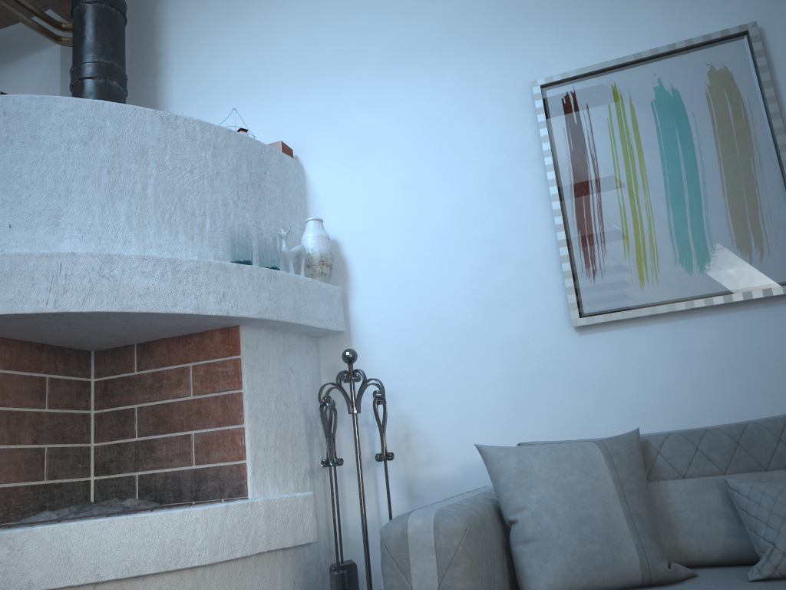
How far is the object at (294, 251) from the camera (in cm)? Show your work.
Endpoints: (280, 228), (303, 276)
Real size ≈ 24.5 cm
Size in the image = sqrt((303 - 280)^2 + (276 - 228)^2) = 53 px
Focal length ≈ 680 px
Distance from the camera = focal length * real size / size in the image = 680 * 24.5 / 53 = 314.3 cm
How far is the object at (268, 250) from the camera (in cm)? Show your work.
Endpoints: (268, 232), (269, 268)
Real size ≈ 16.1 cm
Size in the image = sqrt((269 - 268)^2 + (268 - 232)^2) = 36 px
Distance from the camera = focal length * real size / size in the image = 680 * 16.1 / 36 = 304.1 cm
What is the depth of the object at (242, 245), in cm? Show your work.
Endpoints: (240, 225), (242, 264)
Real size ≈ 16.5 cm
Size in the image = sqrt((242 - 240)^2 + (264 - 225)^2) = 39 px
Distance from the camera = focal length * real size / size in the image = 680 * 16.5 / 39 = 287.7 cm
